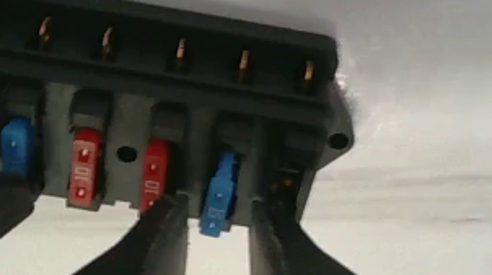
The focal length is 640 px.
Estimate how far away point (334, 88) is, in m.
0.16
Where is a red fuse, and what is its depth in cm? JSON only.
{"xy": [85, 140], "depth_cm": 13.9}
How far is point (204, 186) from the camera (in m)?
0.15
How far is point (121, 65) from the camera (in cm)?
14.7
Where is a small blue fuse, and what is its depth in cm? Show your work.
Position in the image: (219, 205)
Opposite edges: (212, 234), (231, 152)
Span in pixels = √((231 - 212)² + (234 - 152)²) = 84 px
True span ≈ 2.0 cm
Depth = focal length × true span / span in pixels = 640 × 2.0 / 84 = 15.2 cm
